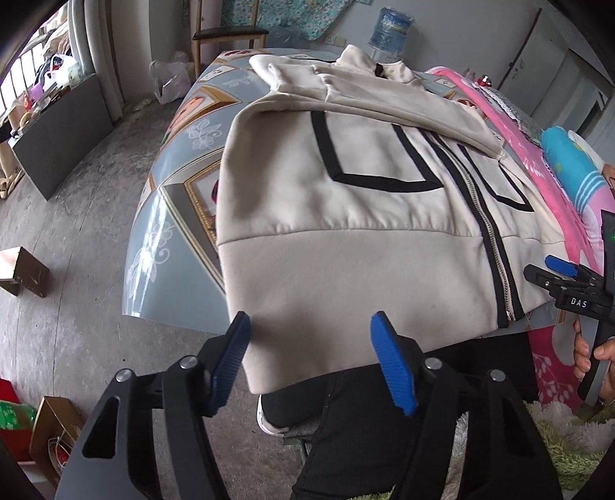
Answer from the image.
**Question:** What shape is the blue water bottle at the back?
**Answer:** It is roughly cylindrical.

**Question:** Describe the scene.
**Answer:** A cream garment with black trim is spread over a shiny, patterned grey surface in a room with a grey floor. Black gripper jaws with blue parts reach in from the bottom, and a hand holds another dark device at the right. A chair, a large blue water bottle and colourful fabrics are in the background.

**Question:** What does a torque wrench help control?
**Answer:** How tightly a fastener is turned

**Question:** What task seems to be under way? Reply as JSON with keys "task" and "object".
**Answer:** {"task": "folding or arranging clothing", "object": "cream garment with black trim"}

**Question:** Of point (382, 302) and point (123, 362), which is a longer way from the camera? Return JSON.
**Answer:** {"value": "point (123, 362)"}

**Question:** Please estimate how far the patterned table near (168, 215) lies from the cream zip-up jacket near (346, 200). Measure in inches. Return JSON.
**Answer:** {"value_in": 5}

